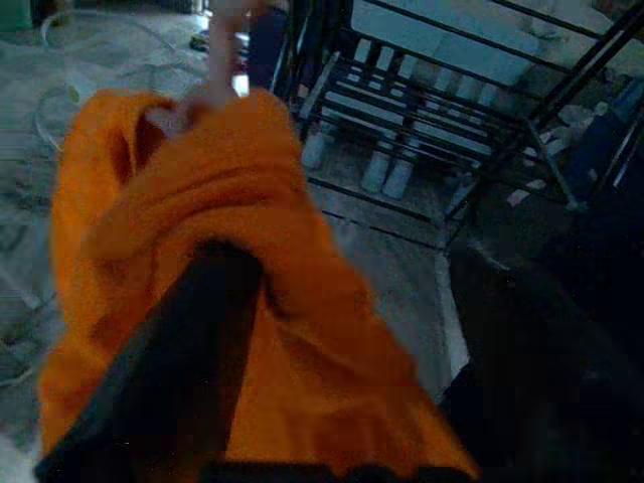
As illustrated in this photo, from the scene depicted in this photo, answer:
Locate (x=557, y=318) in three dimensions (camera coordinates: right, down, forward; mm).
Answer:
(38, 13, 65)

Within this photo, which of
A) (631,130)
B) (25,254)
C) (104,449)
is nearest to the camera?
(104,449)

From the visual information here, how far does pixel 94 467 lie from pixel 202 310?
2.5 centimetres

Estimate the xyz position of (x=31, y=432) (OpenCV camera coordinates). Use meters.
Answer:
(-0.476, 0.321, 0.665)

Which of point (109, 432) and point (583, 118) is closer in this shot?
point (109, 432)

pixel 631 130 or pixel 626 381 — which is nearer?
pixel 626 381

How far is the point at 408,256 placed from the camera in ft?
3.506

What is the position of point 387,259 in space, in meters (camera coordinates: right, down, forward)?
(0.171, 0.057, 1.044)

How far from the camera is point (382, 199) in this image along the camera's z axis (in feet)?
3.928

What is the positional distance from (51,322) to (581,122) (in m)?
1.209

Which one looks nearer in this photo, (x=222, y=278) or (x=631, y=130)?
(x=222, y=278)

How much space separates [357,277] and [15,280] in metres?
0.951

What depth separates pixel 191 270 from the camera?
7.5 centimetres

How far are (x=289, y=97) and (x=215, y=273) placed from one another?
640 millimetres

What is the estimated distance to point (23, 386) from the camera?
0.711 meters

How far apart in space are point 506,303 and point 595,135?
0.903 meters

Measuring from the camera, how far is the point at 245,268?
0.273 ft

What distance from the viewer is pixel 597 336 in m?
0.063

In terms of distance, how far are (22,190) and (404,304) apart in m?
0.944

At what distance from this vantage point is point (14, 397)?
697mm

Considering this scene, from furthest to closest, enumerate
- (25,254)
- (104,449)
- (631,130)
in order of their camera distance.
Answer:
(25,254) > (631,130) > (104,449)

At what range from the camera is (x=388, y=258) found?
3.439 feet

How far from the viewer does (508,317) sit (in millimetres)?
73
